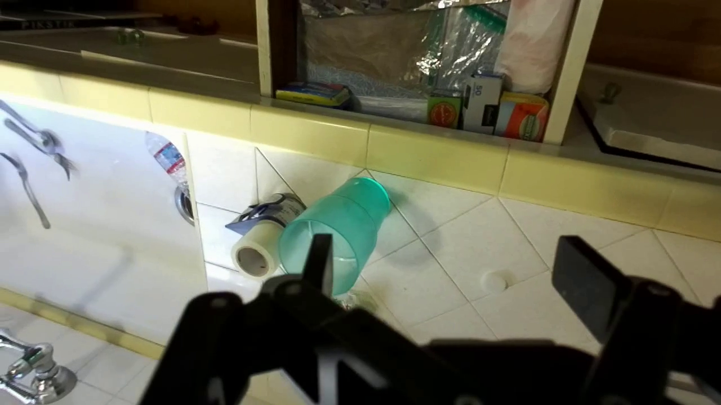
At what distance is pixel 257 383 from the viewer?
77.7 centimetres

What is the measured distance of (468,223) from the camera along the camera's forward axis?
0.483 metres

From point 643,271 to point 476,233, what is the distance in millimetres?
176

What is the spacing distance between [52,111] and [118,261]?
28.5 centimetres

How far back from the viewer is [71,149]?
69.1cm

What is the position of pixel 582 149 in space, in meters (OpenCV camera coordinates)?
(0.256, -0.064, 0.483)

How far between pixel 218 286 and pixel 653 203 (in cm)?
61.0

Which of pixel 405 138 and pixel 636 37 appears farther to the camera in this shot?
pixel 636 37

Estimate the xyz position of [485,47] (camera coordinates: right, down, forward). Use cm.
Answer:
(16.8, -21.7, 57.0)

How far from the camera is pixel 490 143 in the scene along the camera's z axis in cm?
44.4

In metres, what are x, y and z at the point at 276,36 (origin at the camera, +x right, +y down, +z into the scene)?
(-0.127, -0.247, 0.604)

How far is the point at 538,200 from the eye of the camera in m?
0.443

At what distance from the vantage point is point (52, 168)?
73.5 centimetres

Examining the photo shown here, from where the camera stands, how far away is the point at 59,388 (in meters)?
0.726

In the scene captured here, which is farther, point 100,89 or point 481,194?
point 100,89

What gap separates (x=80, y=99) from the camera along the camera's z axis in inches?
23.13

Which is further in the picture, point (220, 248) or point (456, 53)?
point (220, 248)

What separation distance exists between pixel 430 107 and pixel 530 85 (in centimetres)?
13.4

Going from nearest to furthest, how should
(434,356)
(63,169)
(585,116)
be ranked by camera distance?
(434,356) → (585,116) → (63,169)

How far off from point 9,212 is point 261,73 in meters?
0.661

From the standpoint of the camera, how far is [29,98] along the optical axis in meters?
0.618

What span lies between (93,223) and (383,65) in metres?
0.595

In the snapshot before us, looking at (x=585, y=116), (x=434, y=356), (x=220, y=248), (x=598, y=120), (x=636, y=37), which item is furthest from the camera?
(x=636, y=37)
